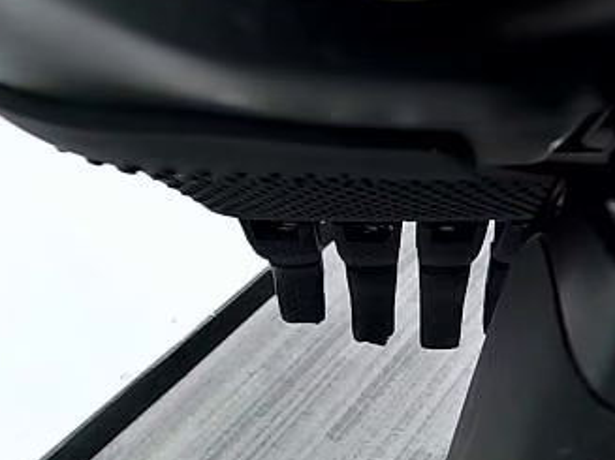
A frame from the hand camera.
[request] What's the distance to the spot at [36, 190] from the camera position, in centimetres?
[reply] Somewhere near 58.5 centimetres.
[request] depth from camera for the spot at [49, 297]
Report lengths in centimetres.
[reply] Looks like 61.9 centimetres.
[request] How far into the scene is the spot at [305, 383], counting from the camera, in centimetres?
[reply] Around 66.5 centimetres.
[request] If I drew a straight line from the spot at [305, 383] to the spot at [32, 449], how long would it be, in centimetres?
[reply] Just about 28.9 centimetres.
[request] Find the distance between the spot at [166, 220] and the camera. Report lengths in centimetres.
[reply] 69.2 centimetres, roughly.
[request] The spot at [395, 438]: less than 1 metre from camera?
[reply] yes
